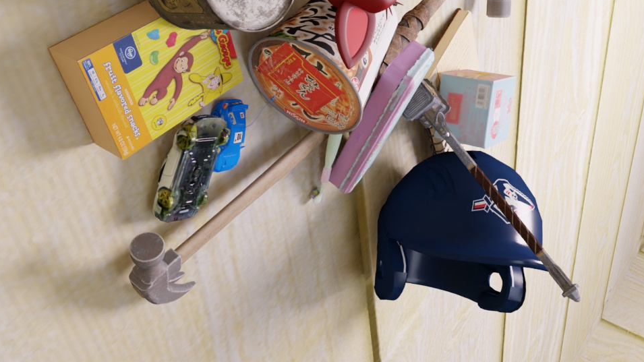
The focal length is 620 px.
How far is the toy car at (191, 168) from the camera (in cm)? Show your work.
Edges: (208, 115), (169, 222)
True span parallel to the image plane ≈ 10.2 cm
Apparent span = √((208 - 169)² + (222 - 115)²) = 114 px
Depth = focal length × true span / apparent span = 620 × 10.2 / 114 = 55.5 cm
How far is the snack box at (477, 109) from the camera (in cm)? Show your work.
Edges: (478, 71), (478, 147)
True span parallel to the image plane ≈ 10.7 cm
Apparent span = 147 - 71 = 76 px
Depth = focal length × true span / apparent span = 620 × 10.7 / 76 = 87.3 cm
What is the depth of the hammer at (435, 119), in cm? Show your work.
Edges: (413, 94), (579, 301)
True span parallel to the image plane ≈ 31.1 cm
Apparent span = √((579 - 413)² + (301 - 94)²) = 265 px
Depth = focal length × true span / apparent span = 620 × 31.1 / 265 = 72.8 cm
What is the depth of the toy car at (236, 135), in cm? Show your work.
Edges: (229, 99), (229, 170)
True span parallel to the image plane ≈ 6.7 cm
Apparent span = 170 - 99 = 71 px
Depth = focal length × true span / apparent span = 620 × 6.7 / 71 = 58.5 cm
